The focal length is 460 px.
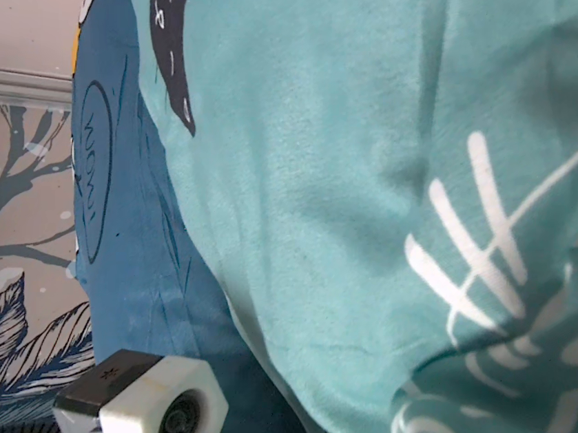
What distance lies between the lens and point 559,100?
70mm

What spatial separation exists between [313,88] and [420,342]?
0.064 m

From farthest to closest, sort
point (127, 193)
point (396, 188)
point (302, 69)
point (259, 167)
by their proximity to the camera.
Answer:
point (127, 193), point (259, 167), point (302, 69), point (396, 188)

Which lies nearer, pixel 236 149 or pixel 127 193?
pixel 236 149

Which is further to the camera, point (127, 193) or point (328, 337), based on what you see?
point (127, 193)

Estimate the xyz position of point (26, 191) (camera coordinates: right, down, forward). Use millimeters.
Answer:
(-405, -43, 924)

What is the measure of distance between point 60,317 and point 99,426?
0.749 metres

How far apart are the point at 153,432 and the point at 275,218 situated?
0.088 metres

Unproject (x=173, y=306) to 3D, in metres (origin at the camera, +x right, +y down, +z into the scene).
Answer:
(-0.082, 0.064, 0.407)

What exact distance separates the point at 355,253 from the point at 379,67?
0.134 ft

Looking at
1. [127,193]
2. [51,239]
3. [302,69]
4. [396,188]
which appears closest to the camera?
[396,188]

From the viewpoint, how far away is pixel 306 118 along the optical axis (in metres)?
0.124

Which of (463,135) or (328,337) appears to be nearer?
(463,135)

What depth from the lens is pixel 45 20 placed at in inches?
33.07

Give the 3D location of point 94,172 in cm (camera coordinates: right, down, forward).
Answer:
(-17.2, -4.0, 51.1)

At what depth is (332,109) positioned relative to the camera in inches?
4.50

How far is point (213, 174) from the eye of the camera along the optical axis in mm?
191

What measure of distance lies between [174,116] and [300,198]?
0.114 metres

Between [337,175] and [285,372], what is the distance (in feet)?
0.221

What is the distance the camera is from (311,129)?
123mm

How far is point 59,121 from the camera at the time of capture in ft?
3.207

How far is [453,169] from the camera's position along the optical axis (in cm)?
8.5

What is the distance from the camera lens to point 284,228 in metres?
0.138
